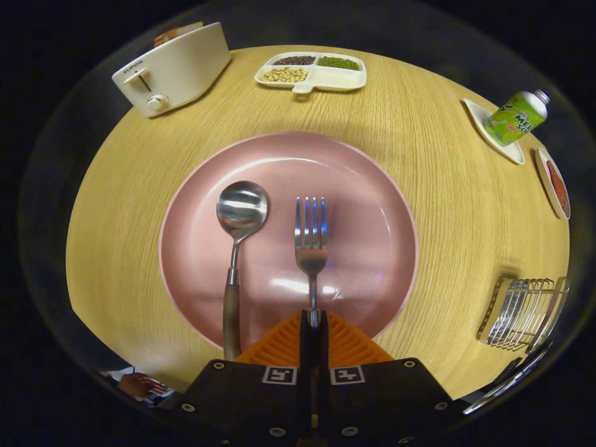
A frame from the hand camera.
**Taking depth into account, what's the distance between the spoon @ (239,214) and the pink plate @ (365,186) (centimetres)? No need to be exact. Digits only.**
11

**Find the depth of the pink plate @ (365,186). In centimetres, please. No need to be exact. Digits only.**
17

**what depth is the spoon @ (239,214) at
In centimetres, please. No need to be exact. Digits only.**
16

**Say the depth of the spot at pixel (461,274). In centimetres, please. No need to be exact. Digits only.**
16

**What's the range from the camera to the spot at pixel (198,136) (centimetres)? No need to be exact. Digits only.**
21

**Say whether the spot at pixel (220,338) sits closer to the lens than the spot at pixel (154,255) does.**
Yes

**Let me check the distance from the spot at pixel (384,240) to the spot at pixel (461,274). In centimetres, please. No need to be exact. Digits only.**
11

